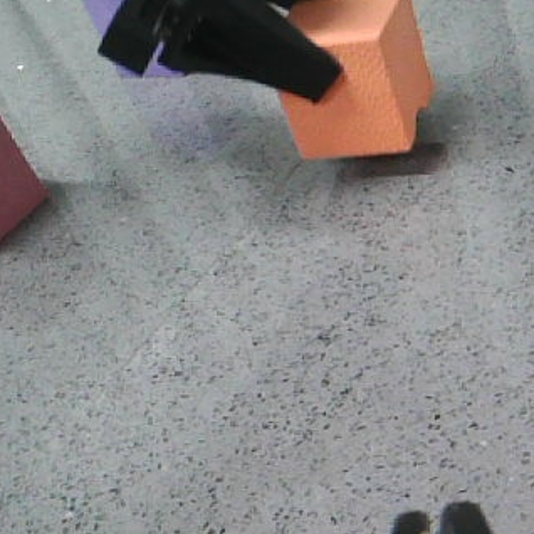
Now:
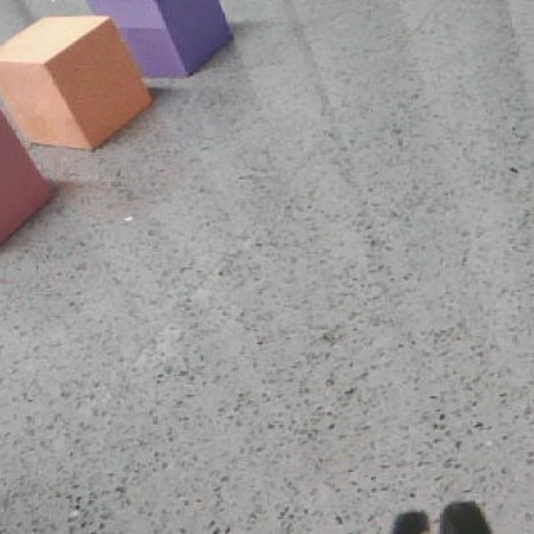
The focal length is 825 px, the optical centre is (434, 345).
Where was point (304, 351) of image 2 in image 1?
[299, 352]
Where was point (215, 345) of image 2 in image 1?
[211, 345]
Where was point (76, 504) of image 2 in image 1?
[70, 505]
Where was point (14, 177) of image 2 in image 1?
[9, 177]
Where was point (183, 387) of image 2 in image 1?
[178, 387]
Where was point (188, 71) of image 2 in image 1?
[183, 71]
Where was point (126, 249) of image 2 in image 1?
[121, 249]
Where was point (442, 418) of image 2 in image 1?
[437, 419]
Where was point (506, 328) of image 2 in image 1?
[501, 328]
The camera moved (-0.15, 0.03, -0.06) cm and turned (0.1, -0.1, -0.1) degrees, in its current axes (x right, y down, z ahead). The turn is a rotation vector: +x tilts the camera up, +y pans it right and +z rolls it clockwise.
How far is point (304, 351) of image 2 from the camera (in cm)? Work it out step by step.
Match in image 1: (299, 352)
Lens distortion: small
Without the rotation = (299, 352) rotated by (-0.1, 0.1, 0.1) degrees = (300, 353)
Parallax in x = 300 - 304 = -4 px, too small to triangulate
Depth by eye ≈ 35.0 cm
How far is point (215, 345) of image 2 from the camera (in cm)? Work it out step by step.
Match in image 1: (211, 345)
Lens distortion: small
Without the rotation = (211, 345) rotated by (-0.1, 0.1, 0.1) degrees = (213, 346)
Parallax in x = 213 - 215 = -2 px, too small to triangulate
Depth by eye ≈ 36.5 cm
